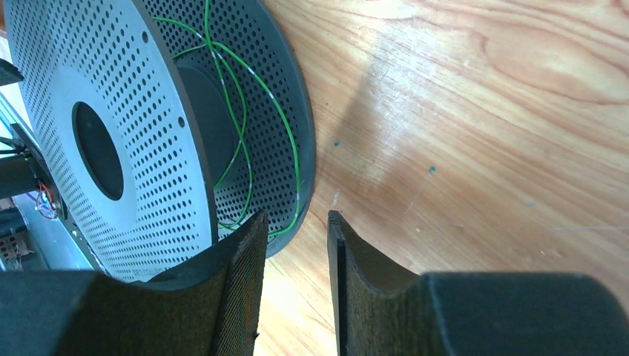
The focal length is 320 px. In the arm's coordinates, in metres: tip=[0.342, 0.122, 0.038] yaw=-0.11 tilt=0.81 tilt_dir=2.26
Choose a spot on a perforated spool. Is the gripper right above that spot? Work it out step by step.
Perforated spool: at (88, 55)
Spot straight below the gripper: (328, 200)
Error right in the picture ≈ -0.078 m
Error up in the picture ≈ 0.072 m
Picture right, in the arm's axes = (cos(yaw), sin(yaw)) = (cos(-0.11), sin(-0.11)) = (0.994, -0.110)
Picture up, in the arm's axes = (-sin(yaw), cos(yaw)) = (0.110, 0.994)
Move = error right * picture right + error up * picture up = -0.078 * (0.994, -0.110) + 0.072 * (0.110, 0.994) = (-0.070, 0.080) m
Goal = tip + move = (0.342, 0.122) + (-0.070, 0.080) = (0.272, 0.202) m
Length of the move = sqrt((-0.070)^2 + 0.080^2) = 0.106 m
Lined up (within 0.02 m)? 0.106 >= 0.02, so no
